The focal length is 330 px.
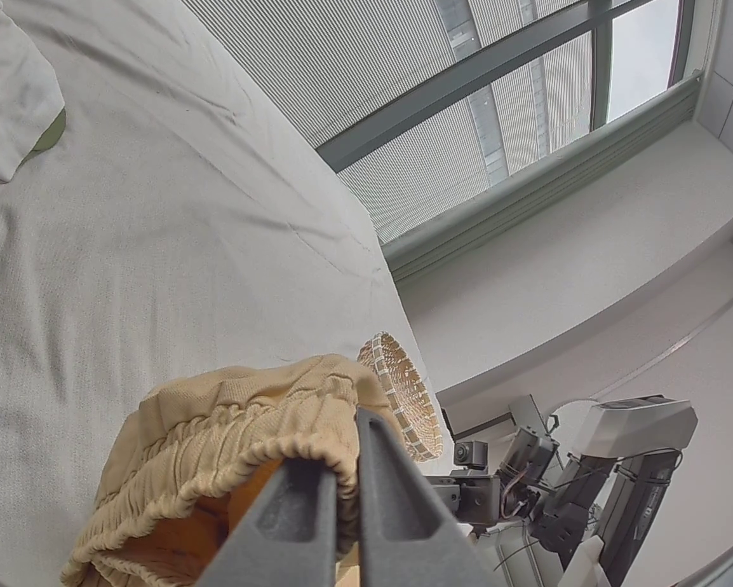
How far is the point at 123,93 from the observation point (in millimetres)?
329

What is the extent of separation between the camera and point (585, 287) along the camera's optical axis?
1.82 metres

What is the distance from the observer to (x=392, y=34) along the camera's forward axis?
1.05 m

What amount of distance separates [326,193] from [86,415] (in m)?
1.02

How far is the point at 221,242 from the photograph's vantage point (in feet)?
1.45

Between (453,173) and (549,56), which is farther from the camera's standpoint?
(453,173)

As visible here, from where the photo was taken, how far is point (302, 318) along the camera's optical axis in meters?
0.57

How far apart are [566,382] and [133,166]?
2707 millimetres

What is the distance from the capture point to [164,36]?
0.48m

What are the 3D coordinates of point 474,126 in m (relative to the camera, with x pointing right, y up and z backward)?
(0.552, 0.807, -1.460)

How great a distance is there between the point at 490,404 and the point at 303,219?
219.2 cm

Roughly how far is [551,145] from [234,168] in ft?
6.25

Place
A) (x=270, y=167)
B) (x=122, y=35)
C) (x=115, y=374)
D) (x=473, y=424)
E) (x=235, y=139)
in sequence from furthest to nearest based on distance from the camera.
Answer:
(x=473, y=424), (x=270, y=167), (x=235, y=139), (x=122, y=35), (x=115, y=374)

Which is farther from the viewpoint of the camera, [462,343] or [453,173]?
[462,343]

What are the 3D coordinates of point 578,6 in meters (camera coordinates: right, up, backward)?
(1.073, 1.313, -1.057)

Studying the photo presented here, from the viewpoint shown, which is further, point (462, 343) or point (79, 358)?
point (462, 343)

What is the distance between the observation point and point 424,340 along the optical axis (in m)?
2.14

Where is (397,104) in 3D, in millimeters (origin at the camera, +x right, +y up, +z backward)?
(151, 841, -1328)

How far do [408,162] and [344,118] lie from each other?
394mm

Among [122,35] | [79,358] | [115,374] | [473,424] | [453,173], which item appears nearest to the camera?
[79,358]

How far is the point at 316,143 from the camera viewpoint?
1.40 meters

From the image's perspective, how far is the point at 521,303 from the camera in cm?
195.9

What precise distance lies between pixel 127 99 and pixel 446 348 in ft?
6.64
